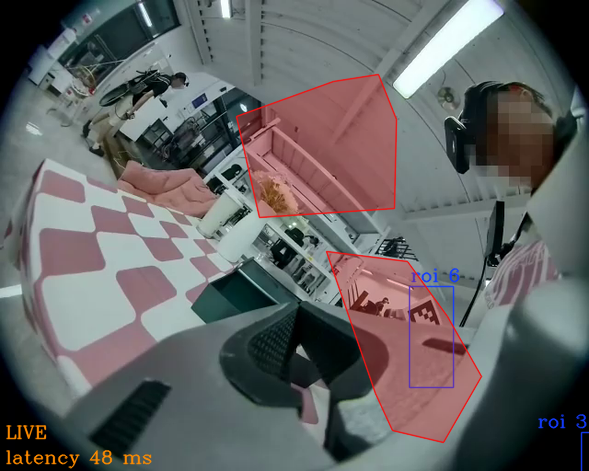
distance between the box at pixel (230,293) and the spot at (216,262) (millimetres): 135
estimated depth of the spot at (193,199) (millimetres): 1109
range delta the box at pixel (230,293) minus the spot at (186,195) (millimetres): -828
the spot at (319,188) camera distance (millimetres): 1933
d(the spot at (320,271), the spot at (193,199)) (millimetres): 1503
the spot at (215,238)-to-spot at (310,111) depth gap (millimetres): 1460
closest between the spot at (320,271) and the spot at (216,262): spot at (216,262)
